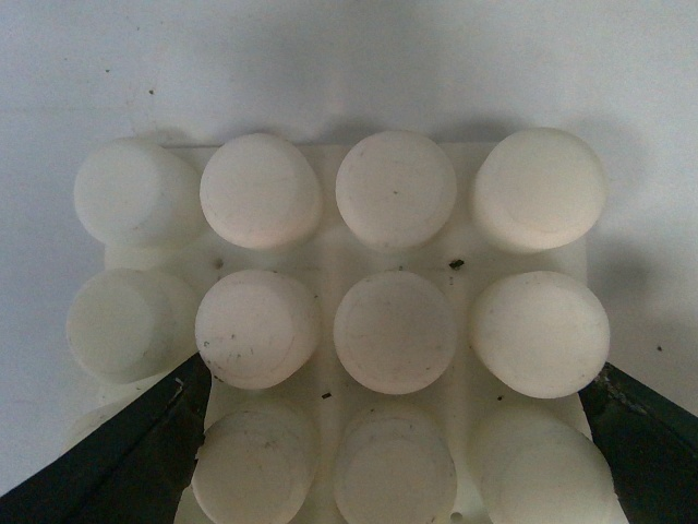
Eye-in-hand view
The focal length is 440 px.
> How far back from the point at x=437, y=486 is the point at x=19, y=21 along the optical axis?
0.05 m
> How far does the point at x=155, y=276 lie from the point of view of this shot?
0.10 m
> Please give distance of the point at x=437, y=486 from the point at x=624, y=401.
0.04 m
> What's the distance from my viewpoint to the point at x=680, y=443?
0.07 m
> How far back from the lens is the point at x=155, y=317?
0.10 m
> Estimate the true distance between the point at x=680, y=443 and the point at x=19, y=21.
0.21 m
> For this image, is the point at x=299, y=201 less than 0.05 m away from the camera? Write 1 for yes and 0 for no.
0
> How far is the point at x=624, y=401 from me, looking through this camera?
0.08 m
